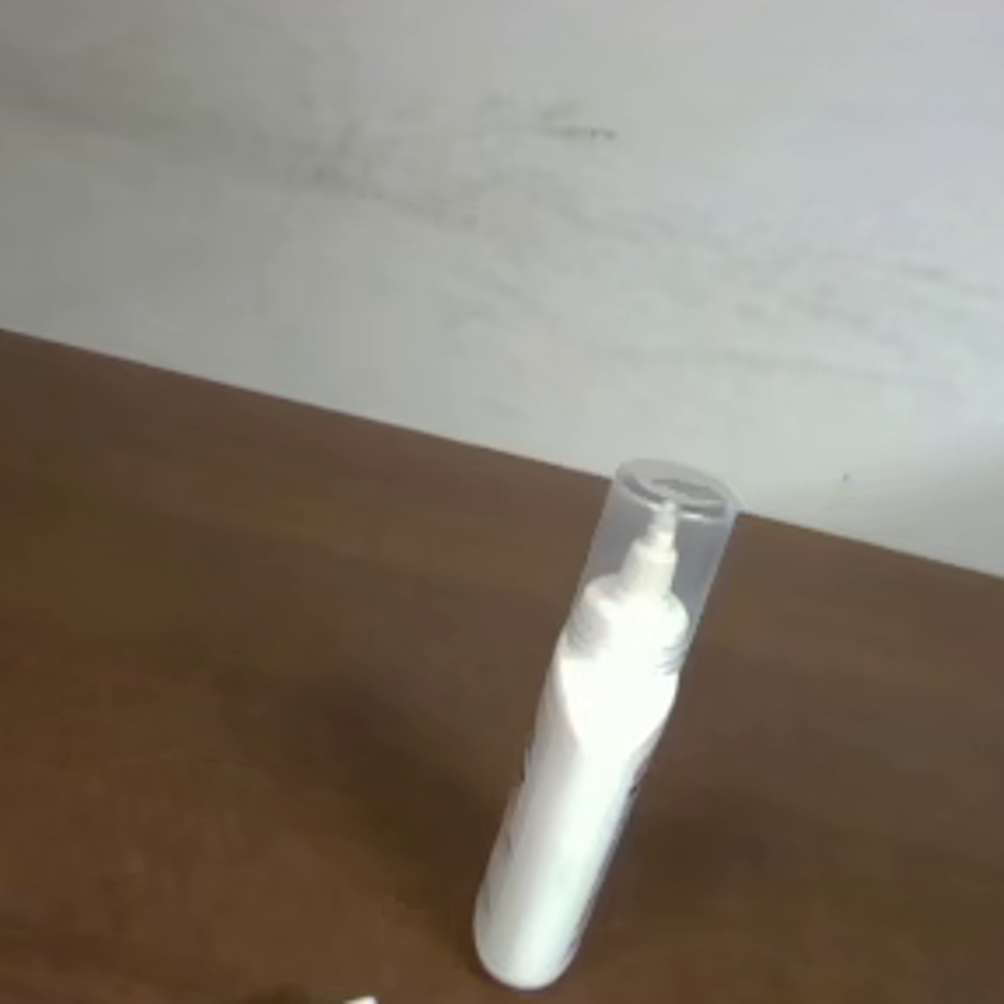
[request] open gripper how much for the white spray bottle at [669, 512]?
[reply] Maybe 2.8 cm.
